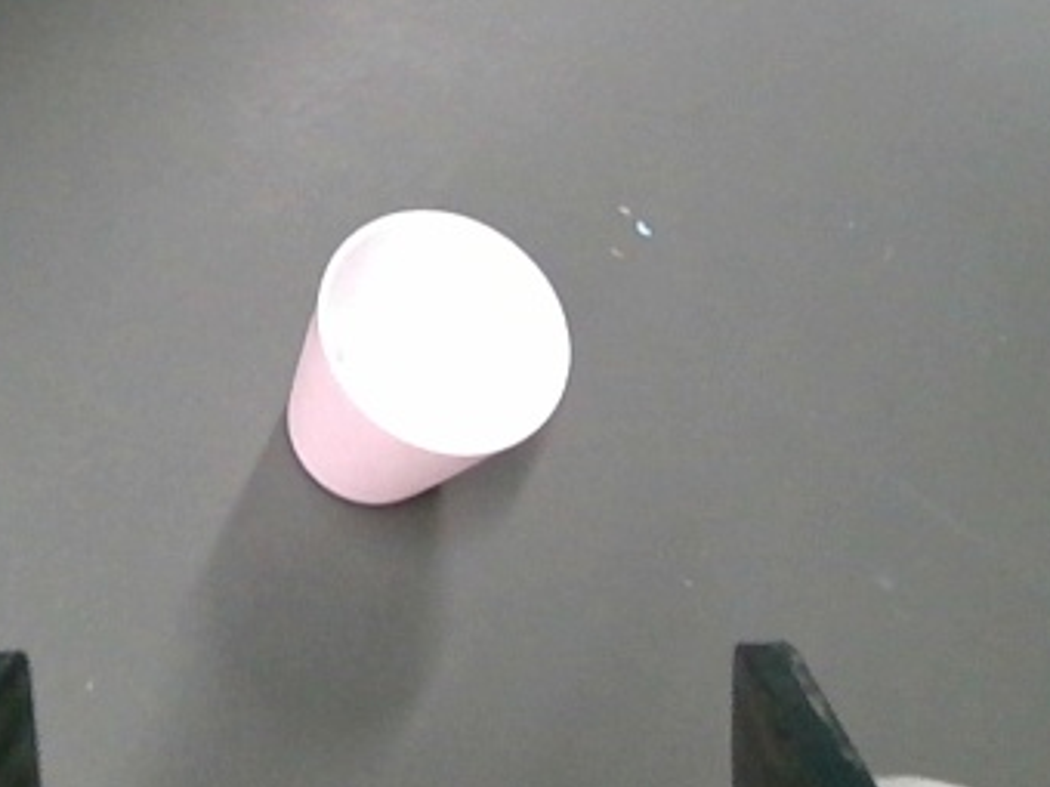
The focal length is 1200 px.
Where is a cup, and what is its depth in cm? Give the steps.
Pixel: (436, 347)
Edges: (356, 233), (472, 465)
Span in pixels = sqrt((472 - 356)^2 + (465 - 233)^2) = 259 px
Physical span ≈ 7.4 cm
Depth = focal length * physical span / span in pixels = 1200 * 7.4 / 259 = 34.3 cm
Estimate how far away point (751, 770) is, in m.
0.143
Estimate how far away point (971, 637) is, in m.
0.458
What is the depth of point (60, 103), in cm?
42.5
